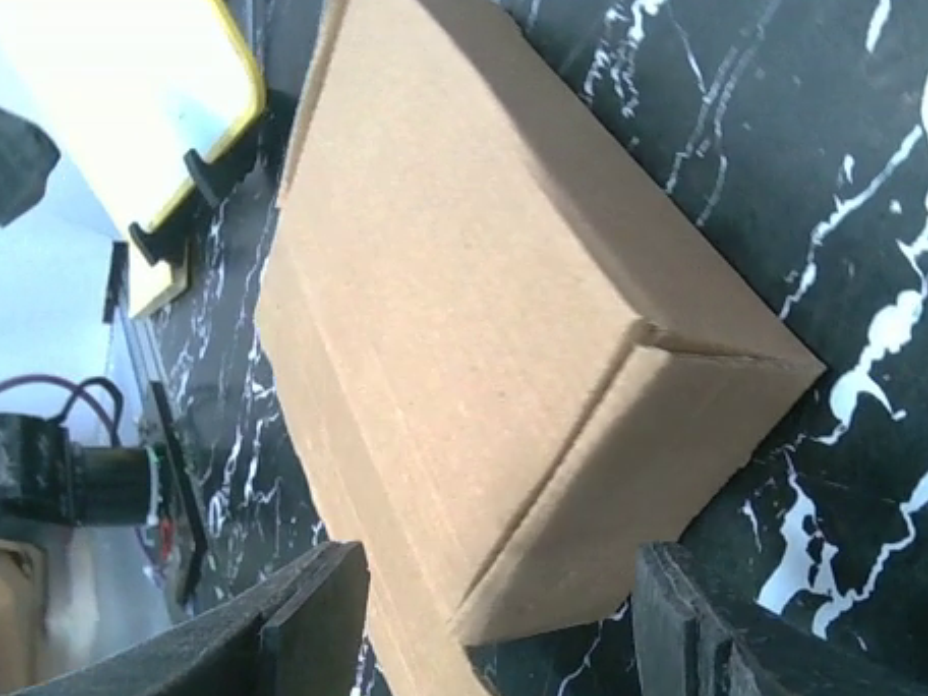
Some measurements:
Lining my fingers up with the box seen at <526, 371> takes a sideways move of 0.6 cm right.
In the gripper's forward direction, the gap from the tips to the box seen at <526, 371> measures 3.6 cm.
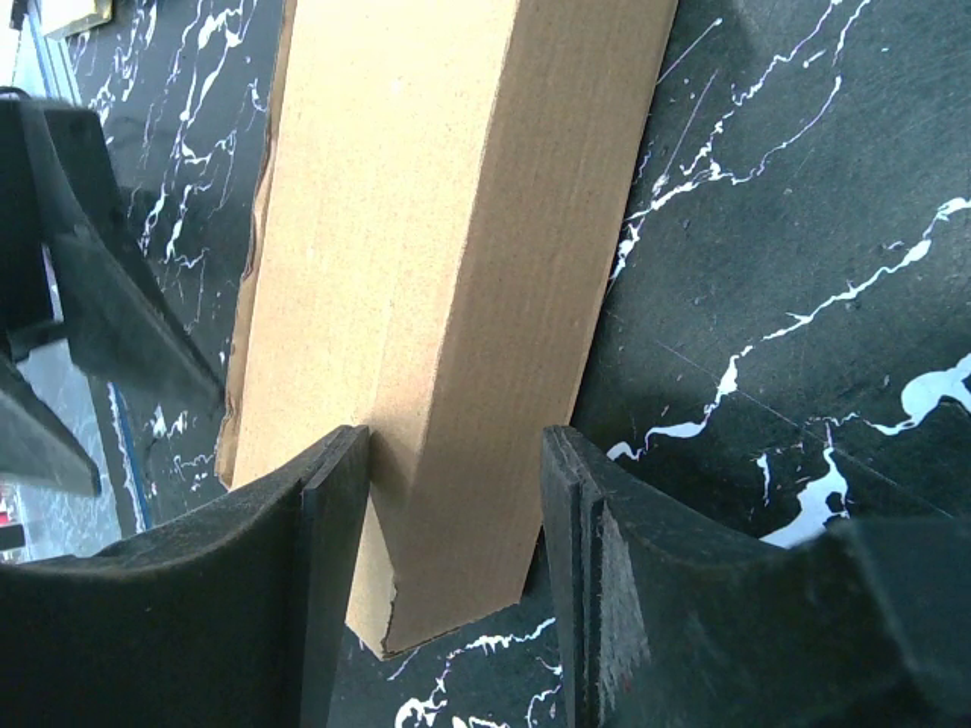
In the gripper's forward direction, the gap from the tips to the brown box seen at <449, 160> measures 3.3 cm.
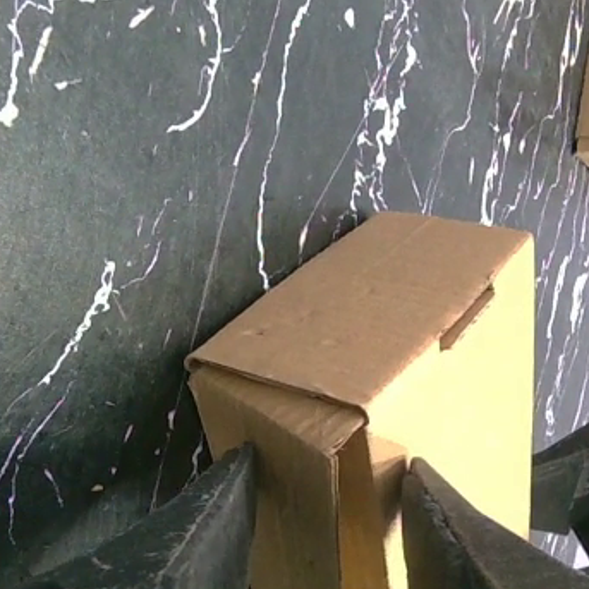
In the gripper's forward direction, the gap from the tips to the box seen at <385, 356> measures 1.3 cm.
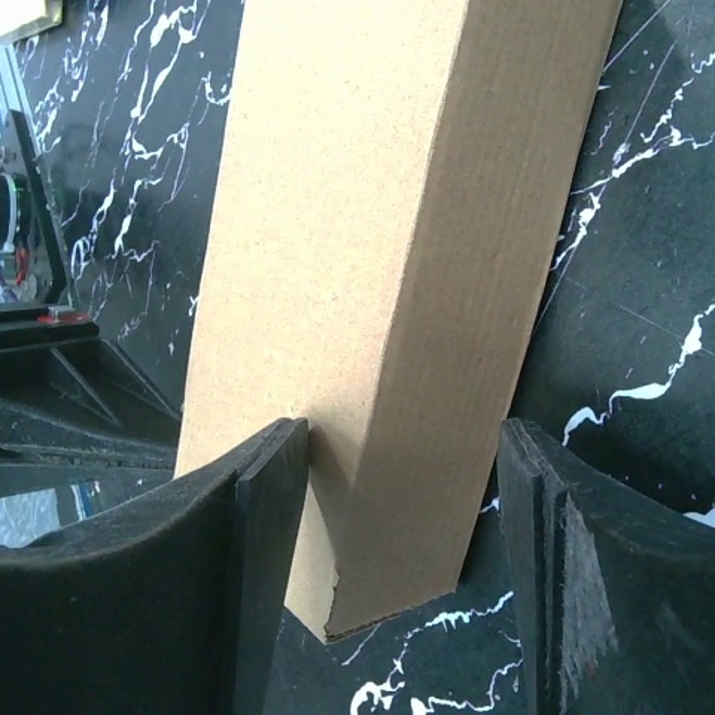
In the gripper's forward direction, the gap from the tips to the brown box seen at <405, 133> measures 3.7 cm.
